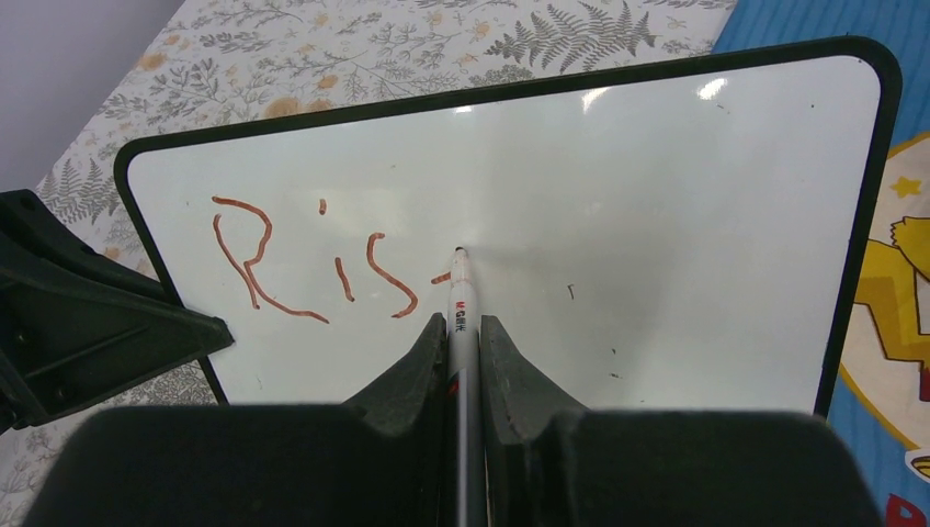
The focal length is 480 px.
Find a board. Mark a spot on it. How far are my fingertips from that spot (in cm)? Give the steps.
Where the fingertips would meet: at (467, 327), depth ≈ 14.9 cm
Board: at (650, 192), depth ≈ 17.9 cm
Forward = object depth - fingertip depth = 17.9 - 14.9 = 3.0 cm
Right of the fingertips ≈ 6.9 cm
Down from the fingertips ≈ -4.7 cm
Distance = √(forward² + right² + down²) = √(3.0² + 6.9² + (-4.7)²) = 8.9 cm
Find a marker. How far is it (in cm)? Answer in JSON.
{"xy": [463, 439], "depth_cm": 9.8}
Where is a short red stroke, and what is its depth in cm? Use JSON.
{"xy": [376, 236], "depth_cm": 20.0}
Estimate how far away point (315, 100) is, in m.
0.474
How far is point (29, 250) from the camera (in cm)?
20.9
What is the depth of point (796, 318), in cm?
19.4
